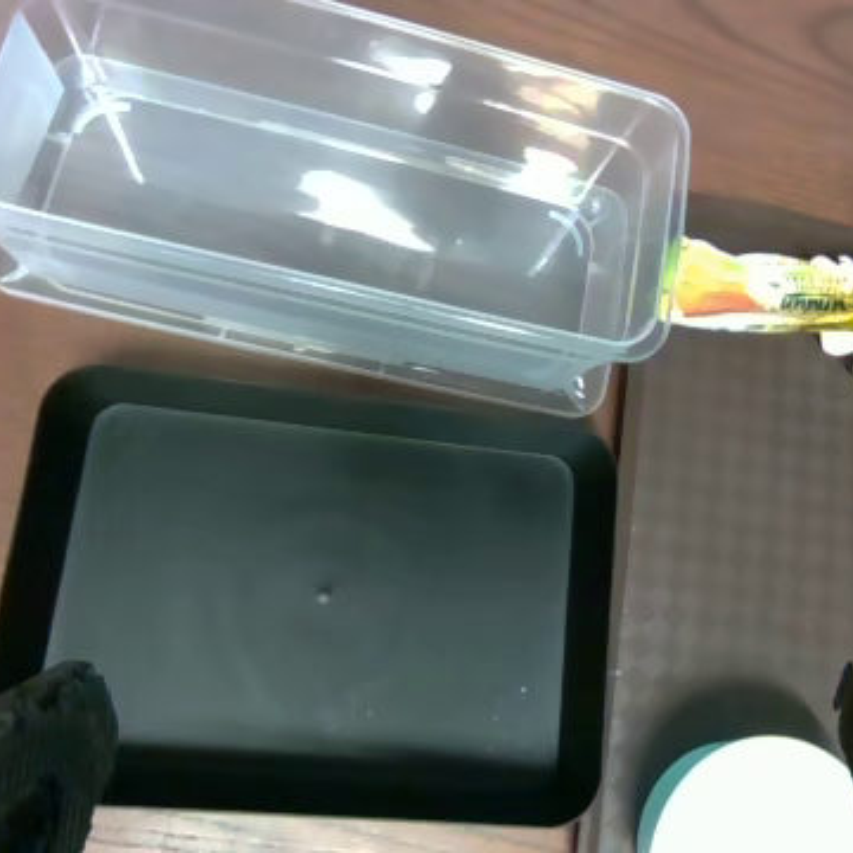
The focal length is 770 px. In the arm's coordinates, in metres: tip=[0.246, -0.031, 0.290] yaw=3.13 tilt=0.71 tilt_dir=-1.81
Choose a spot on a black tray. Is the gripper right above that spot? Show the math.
Black tray: at (313, 560)
Where the gripper would land: (351, 630)
Gap right in the image ≈ -0.020 m
Gap up in the image ≈ 0.035 m
Image right, in the arm's axes = (cos(yaw), sin(yaw)) = (cos(3.13), sin(3.13)) = (-1.000, 0.012)
Image up, in the arm's axes = (-sin(yaw), cos(yaw)) = (-0.012, -1.000)
Move = gap right × image right + gap up × image up = -0.020 × (-1.000, 0.012) + 0.035 × (-0.012, -1.000) = (0.020, -0.035) m
Goal = tip + move = (0.246, -0.031) + (0.020, -0.035) = (0.266, -0.066) m
Length of the move = √(0.020² + (-0.035)²) = 0.040 m
Lined up (within 0.02 m)? 0.040 ≥ 0.02, so no
